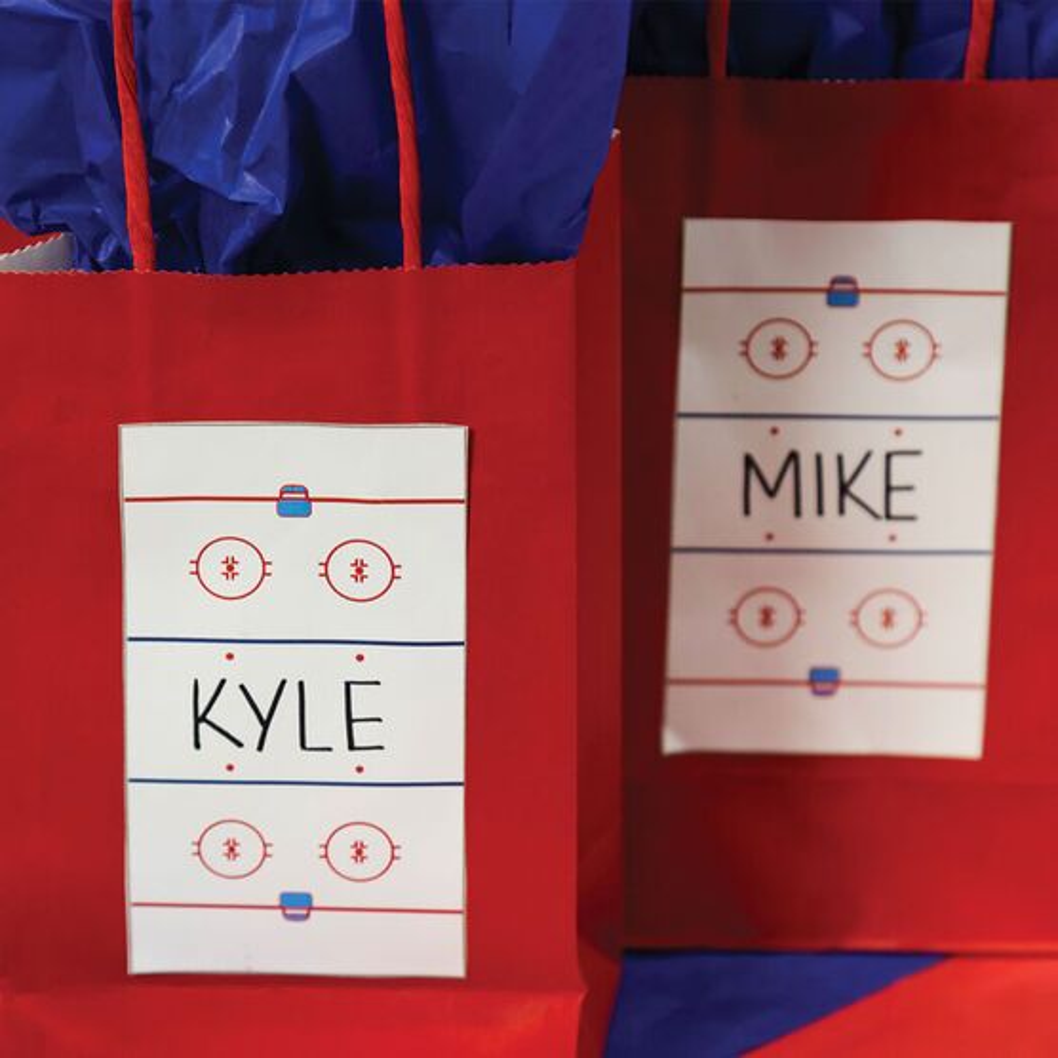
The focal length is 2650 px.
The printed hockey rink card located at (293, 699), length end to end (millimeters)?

Around 180 mm.

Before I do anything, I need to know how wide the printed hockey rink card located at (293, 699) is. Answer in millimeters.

Around 110 mm.

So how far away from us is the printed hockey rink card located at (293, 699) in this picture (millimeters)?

Around 869 mm.

